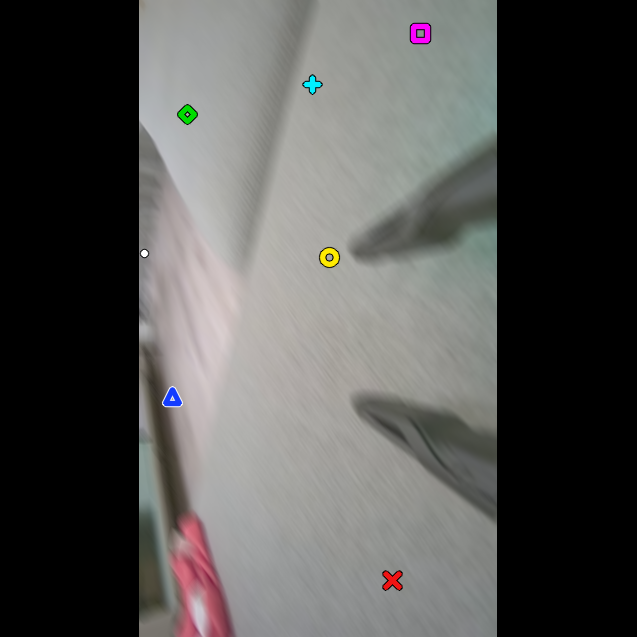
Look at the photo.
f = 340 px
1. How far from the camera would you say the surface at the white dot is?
approximately 344.4 cm
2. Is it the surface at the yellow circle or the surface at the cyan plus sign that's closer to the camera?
the surface at the yellow circle
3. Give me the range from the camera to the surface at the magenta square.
approximately 12.6 cm
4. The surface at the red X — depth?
approximately 12.2 cm
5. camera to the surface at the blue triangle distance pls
approximately 239.7 cm
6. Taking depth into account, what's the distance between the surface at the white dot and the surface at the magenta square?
approximately 379.3 cm
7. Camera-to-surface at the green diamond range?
approximately 52.8 cm
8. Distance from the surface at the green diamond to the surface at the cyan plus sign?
approximately 42.1 cm
